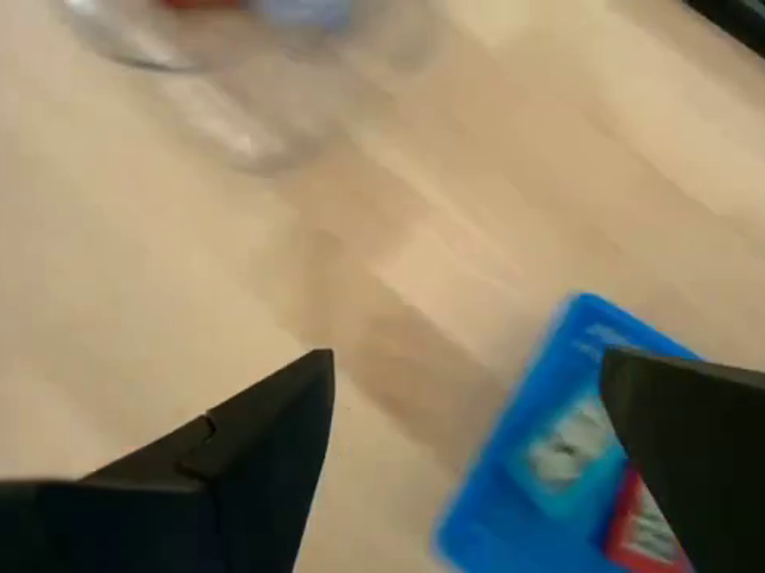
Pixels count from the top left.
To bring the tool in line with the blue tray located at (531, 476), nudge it right.
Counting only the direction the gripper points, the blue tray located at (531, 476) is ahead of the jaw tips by 9.1 cm.
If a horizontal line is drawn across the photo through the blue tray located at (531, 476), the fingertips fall above it.
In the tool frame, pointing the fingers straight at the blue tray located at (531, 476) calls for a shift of 3.7 cm to the right and 10.5 cm down.
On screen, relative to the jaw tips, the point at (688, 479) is lower.
